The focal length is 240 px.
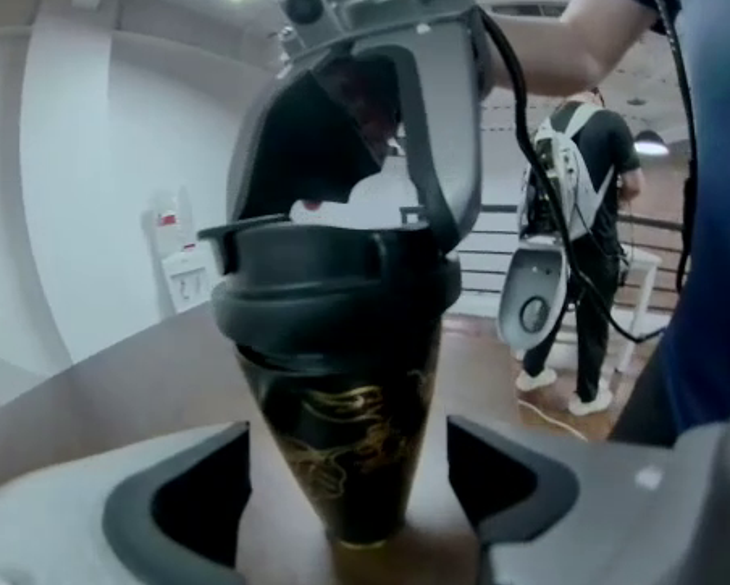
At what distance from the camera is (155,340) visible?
430 millimetres

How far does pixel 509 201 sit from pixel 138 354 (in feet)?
19.990

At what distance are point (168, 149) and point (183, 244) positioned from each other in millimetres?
742

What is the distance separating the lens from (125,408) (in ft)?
0.770

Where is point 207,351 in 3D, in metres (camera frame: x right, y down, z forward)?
(-0.294, 0.110, 0.392)

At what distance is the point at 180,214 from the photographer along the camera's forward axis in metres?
1.217

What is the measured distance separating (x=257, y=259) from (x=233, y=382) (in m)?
0.306

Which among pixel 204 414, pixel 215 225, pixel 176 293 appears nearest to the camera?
pixel 204 414

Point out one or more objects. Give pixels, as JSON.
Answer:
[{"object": "travel cup", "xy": [348, 419]}]

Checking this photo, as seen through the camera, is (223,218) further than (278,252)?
Yes

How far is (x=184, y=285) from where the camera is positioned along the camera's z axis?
1.264 m

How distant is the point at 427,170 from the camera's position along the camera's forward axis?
10.4 centimetres

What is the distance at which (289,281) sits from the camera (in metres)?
0.091

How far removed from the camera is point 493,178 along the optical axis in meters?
4.959

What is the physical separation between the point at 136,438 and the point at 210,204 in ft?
6.282

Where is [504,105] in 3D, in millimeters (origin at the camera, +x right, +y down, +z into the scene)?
(2827, -3672, 3878)

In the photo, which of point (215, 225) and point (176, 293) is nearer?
point (176, 293)

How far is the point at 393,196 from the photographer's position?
3.906 metres
